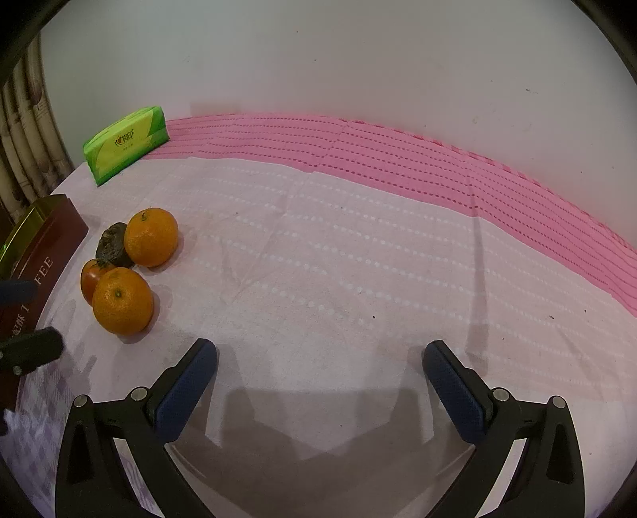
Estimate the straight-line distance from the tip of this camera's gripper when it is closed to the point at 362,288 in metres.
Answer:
0.034

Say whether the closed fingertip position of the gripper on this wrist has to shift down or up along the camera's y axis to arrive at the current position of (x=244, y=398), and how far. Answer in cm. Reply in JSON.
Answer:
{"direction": "down", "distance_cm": 2.2}

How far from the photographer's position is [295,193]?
0.182 meters

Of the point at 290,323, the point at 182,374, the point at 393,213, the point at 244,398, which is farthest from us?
the point at 393,213

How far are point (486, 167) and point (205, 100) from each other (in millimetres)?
437

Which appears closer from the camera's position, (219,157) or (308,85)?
(219,157)

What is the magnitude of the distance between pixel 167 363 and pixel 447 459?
0.479ft

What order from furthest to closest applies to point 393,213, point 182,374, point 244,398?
point 393,213 > point 244,398 > point 182,374

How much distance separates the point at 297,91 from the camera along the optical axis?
0.271 m

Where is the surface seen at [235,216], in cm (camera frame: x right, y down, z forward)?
(-6.1, -3.9, 16.8)

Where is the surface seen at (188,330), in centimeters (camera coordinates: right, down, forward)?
(-7.0, 3.2, 11.5)

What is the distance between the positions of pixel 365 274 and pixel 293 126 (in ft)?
0.762

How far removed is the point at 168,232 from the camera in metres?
0.133

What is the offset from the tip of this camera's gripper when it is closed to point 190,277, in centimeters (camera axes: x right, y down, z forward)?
(-8.0, -3.2, 0.6)

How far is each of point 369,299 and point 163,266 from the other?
132mm

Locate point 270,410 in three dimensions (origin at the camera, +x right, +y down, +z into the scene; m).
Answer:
(-0.022, 0.062, 0.094)

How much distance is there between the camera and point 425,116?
0.792 feet

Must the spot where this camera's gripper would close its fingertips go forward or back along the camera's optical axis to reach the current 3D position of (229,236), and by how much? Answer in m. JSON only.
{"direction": "forward", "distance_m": 0.027}

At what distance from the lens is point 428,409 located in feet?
0.303

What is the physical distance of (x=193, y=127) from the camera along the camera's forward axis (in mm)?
303

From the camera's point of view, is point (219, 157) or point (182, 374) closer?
point (182, 374)

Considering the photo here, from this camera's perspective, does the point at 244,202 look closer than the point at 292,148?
Yes

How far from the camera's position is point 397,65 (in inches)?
8.06

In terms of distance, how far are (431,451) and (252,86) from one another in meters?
0.432

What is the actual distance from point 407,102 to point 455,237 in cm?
19.9

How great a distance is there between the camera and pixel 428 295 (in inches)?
5.09

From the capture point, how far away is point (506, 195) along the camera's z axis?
19.4cm
